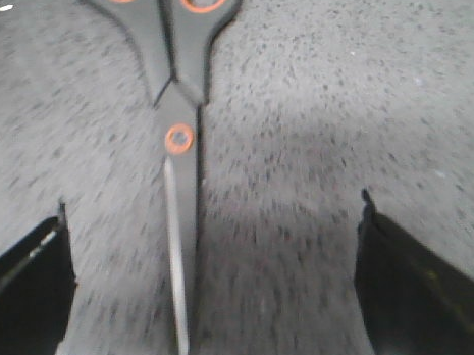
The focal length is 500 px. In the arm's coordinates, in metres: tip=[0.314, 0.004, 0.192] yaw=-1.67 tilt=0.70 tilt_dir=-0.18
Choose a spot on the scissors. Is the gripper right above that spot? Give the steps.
Scissors: at (175, 58)
Going straight down, the gripper lands at: (207, 266)
Gap right in the picture ~ -0.012 m
Gap up in the picture ~ 0.083 m
Picture right, in the arm's axes = (cos(yaw), sin(yaw)) = (cos(-1.67), sin(-1.67)) = (-0.099, -0.995)
Picture up, in the arm's axes = (-sin(yaw), cos(yaw)) = (0.995, -0.099)
Move = gap right * picture right + gap up * picture up = -0.012 * (-0.099, -0.995) + 0.083 * (0.995, -0.099) = (0.084, 0.004) m
Target = tip + move = (0.314, 0.004) + (0.084, 0.004) = (0.398, 0.008) m
Distance to move = sqrt(0.084**2 + 0.004**2) = 0.084 m
Lined up (within 0.02 m)? 0.084 >= 0.02, so no
